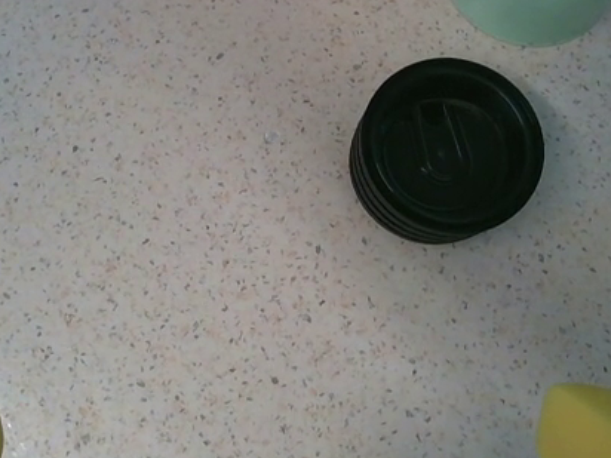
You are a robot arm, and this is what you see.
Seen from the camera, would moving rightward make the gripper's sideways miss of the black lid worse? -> no
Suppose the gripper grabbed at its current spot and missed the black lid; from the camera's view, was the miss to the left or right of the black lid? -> left
